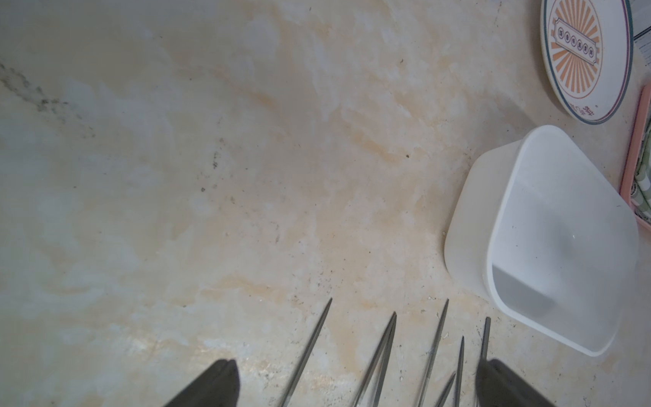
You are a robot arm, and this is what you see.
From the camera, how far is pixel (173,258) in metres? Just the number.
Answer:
0.180
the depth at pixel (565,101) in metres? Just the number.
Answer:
0.285
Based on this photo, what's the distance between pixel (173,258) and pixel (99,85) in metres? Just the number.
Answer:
0.106
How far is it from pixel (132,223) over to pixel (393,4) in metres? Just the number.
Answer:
0.261
